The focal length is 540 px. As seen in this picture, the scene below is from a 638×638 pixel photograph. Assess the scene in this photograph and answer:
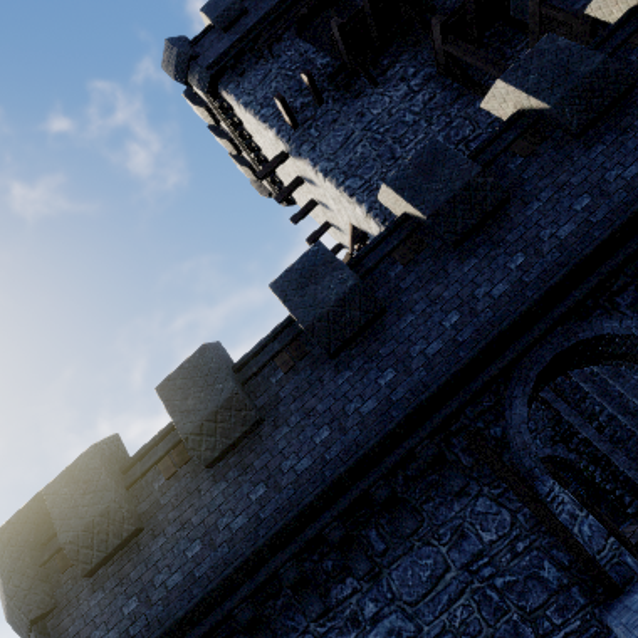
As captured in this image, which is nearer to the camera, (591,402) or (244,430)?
(244,430)

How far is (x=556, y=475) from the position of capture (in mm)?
9917

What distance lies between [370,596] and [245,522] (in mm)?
2220

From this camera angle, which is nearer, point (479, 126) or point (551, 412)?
point (479, 126)

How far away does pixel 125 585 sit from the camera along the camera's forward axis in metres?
10.1

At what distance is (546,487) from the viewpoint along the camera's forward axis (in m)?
9.11

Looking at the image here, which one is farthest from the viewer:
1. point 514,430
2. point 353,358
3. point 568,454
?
point 568,454

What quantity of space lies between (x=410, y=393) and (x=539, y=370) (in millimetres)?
2088

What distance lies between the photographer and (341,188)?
17350mm

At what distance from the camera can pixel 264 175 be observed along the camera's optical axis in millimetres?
19231

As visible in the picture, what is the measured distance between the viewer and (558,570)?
889 centimetres

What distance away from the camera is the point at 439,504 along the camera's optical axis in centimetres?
953

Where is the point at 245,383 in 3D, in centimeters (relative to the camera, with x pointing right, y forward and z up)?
(-145, 1054, -118)

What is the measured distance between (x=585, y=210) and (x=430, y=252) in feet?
8.50

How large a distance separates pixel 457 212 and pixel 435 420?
3622 mm

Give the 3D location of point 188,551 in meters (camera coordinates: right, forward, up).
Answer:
(-2.34, 9.92, -3.99)

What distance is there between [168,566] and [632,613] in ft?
22.2

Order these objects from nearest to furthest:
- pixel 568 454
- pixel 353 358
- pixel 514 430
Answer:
pixel 514 430 < pixel 353 358 < pixel 568 454

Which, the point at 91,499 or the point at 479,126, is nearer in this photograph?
the point at 91,499

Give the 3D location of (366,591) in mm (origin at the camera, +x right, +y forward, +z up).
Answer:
(658, 9455, -4185)

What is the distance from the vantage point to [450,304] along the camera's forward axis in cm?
992

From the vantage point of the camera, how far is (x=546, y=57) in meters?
10.2

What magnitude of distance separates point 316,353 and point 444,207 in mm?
3546
